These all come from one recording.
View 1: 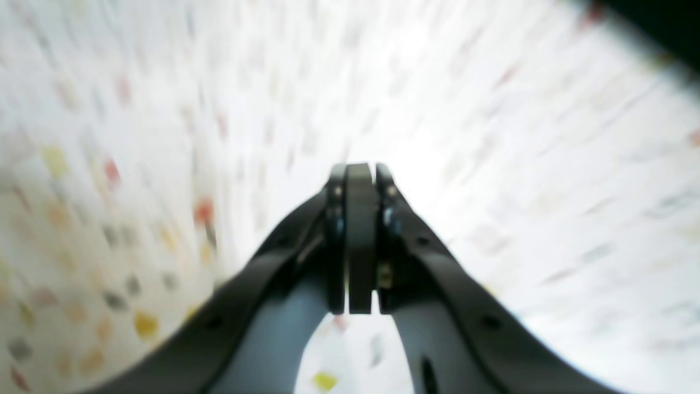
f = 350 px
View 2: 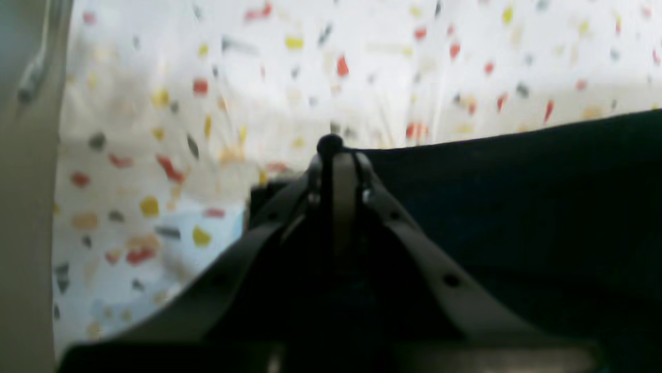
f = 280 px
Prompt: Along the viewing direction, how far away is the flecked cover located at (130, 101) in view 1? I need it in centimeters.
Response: 22.2 cm or so.

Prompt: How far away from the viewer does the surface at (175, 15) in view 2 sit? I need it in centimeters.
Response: Looks like 17.9 cm.

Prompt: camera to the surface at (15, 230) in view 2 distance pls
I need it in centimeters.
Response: I'd estimate 18.3 cm.

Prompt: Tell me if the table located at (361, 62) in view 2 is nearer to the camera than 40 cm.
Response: yes

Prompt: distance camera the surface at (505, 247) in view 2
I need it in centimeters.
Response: Looks like 17.1 cm.

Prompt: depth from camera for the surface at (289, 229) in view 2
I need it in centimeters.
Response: Depth: 8.3 cm.

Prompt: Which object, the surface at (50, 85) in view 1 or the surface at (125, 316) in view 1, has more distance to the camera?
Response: The surface at (50, 85) in view 1, it's more distant.

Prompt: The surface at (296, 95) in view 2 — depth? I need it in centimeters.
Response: Roughly 18.2 cm.

